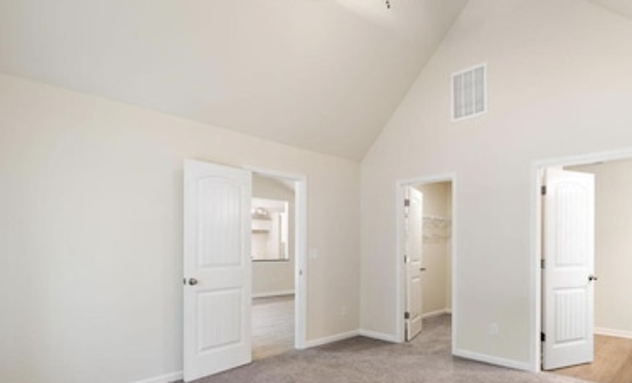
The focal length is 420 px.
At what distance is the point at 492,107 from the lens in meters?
4.35

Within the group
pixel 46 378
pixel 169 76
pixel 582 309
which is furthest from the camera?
pixel 582 309

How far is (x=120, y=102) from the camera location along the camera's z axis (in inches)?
137

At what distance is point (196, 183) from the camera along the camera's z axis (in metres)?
3.79

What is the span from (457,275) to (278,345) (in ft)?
7.20

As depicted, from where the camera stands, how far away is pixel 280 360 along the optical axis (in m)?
4.24

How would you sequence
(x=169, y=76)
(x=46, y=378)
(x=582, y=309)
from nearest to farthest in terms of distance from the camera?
(x=46, y=378) < (x=169, y=76) < (x=582, y=309)

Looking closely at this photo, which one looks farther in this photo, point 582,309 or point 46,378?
point 582,309

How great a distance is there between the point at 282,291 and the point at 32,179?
6897 millimetres

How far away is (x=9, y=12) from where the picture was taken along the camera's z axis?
106 inches

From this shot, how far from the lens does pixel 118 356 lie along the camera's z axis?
329cm

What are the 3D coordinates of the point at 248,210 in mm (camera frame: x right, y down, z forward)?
(-678, 204, 4270)

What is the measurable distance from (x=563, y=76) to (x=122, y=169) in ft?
12.9

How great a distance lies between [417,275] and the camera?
5.41 metres

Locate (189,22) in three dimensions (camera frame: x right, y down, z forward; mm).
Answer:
(-921, -1213, 3198)

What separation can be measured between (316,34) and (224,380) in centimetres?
314

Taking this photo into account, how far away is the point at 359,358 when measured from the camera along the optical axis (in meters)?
4.29

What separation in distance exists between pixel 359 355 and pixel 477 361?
1.20 metres

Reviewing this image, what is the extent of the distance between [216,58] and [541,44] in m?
3.00

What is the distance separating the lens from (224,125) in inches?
164

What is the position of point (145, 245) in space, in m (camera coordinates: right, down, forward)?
(-1.42, 0.46, 3.52)

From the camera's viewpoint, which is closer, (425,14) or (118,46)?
(118,46)
